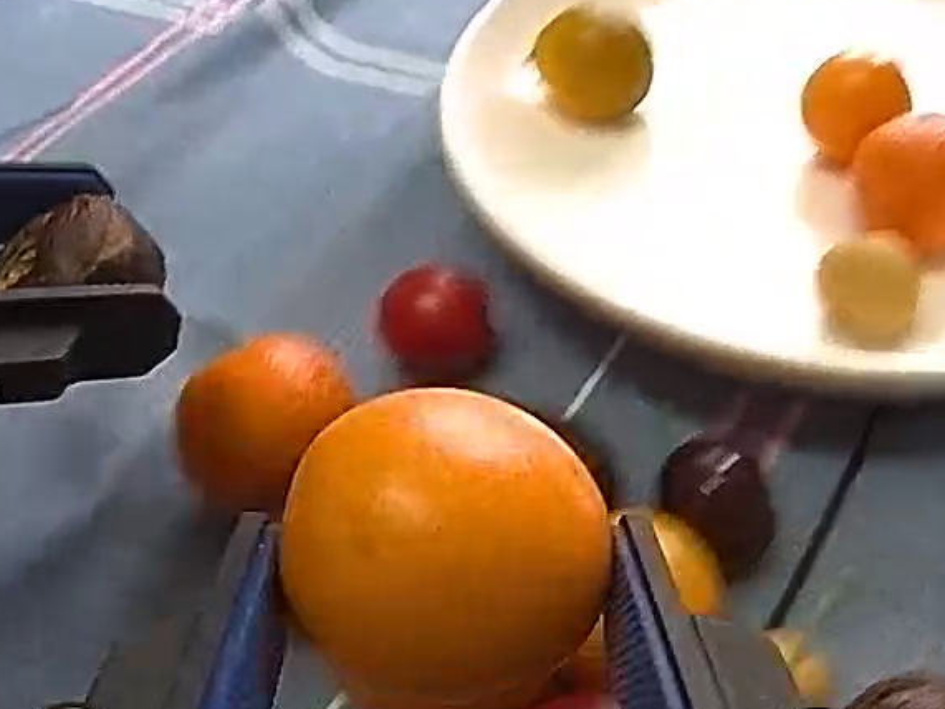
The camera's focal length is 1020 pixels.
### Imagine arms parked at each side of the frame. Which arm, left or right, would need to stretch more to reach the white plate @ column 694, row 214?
left

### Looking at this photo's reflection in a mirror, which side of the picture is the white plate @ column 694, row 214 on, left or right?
left

